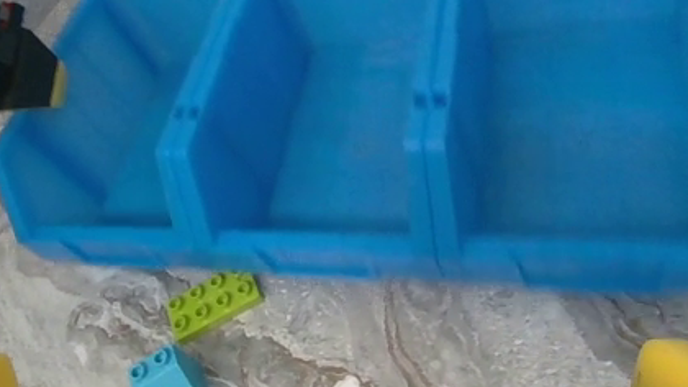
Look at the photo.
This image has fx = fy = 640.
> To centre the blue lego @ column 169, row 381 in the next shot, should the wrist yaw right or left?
Left.
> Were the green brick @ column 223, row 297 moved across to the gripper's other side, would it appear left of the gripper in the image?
No.
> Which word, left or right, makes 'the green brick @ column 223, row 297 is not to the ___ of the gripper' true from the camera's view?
Right.
